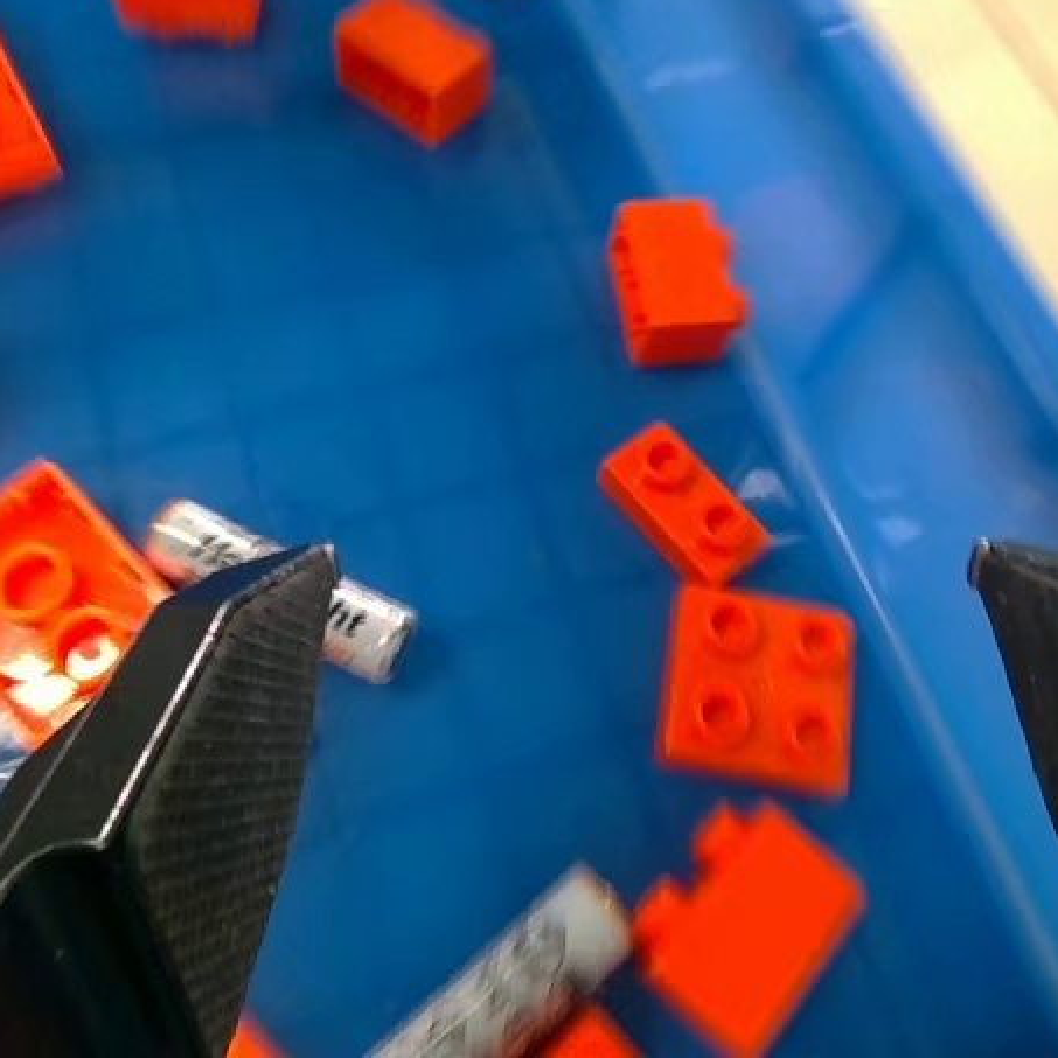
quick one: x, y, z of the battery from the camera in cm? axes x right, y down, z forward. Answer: -5.5, 0.8, 15.9
